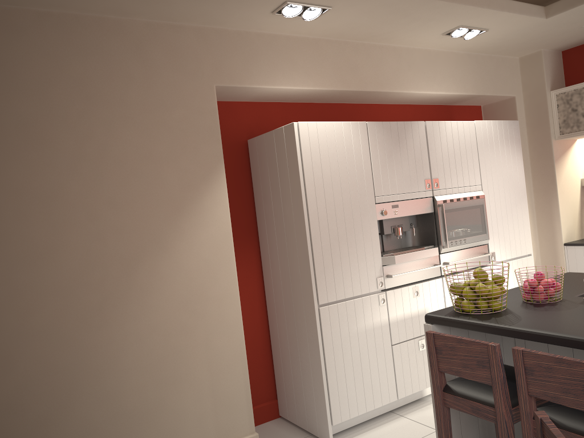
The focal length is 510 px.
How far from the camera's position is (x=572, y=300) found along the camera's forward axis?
2641 mm

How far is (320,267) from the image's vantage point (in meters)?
3.54

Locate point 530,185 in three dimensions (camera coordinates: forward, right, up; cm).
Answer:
(538, 254, 32)

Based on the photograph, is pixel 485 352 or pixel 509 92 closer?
pixel 485 352

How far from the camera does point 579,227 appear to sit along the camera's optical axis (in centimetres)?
534

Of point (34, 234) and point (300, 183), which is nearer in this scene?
point (34, 234)

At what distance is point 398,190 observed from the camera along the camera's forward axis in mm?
3962

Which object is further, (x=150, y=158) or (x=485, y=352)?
(x=150, y=158)

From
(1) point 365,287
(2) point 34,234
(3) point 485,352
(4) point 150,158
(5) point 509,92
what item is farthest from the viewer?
(5) point 509,92

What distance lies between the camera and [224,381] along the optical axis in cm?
344

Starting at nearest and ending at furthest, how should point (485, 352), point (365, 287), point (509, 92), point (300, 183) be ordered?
point (485, 352), point (300, 183), point (365, 287), point (509, 92)

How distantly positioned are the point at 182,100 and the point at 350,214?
1.43m

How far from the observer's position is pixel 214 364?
341cm

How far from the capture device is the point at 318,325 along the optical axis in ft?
11.5

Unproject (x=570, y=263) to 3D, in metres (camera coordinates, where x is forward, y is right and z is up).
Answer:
(5.14, 2.83, -0.49)

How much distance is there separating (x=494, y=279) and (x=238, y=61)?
2254mm

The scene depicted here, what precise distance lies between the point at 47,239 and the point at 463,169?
328 centimetres

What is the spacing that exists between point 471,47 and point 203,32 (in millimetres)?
2680

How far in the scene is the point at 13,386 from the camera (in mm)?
2788

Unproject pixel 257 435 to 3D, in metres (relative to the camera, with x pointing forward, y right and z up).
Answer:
(3.53, -0.24, -1.53)

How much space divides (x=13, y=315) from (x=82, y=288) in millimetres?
379

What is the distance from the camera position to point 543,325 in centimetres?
226

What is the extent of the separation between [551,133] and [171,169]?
155 inches
